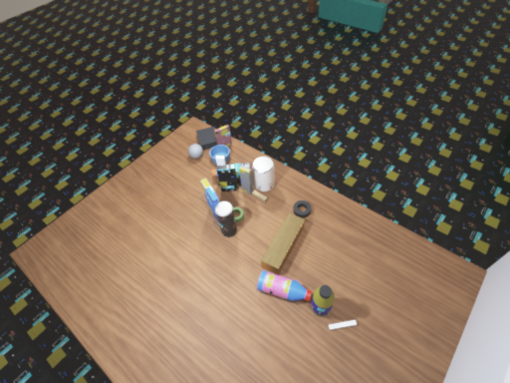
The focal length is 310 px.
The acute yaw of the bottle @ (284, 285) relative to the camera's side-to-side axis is 20 deg.
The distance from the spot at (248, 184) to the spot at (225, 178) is 8.2cm.
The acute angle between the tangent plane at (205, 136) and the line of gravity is 90 deg.
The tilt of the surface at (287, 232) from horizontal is 0 deg.
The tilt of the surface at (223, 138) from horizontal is 90 deg.
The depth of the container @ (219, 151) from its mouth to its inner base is 3.4cm.
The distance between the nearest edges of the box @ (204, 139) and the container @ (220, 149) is 3.1cm.
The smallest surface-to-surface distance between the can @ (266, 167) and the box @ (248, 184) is 1.6cm.
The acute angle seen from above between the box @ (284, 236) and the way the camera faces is 34 deg.
